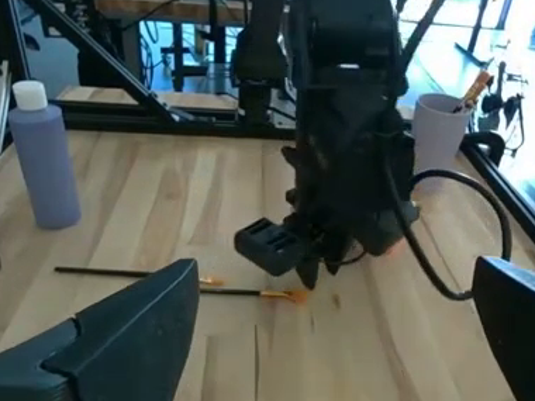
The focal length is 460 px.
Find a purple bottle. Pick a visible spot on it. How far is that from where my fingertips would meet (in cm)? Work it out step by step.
Where the fingertips would meet: at (348, 280), depth ≈ 10.9 cm
Purple bottle: at (35, 117), depth ≈ 45.5 cm
Forward = object depth − fingertip depth = 45.5 − 10.9 = 34.6 cm
Right of the fingertips ≈ -28.0 cm
Down from the fingertips ≈ -10.3 cm
Straight-line distance = √(forward² + right² + down²) = √(34.6² + (-28.0)² + (-10.3)²) = 45.7 cm
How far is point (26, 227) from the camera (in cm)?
52.1
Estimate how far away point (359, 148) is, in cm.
29.3
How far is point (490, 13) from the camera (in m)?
4.350
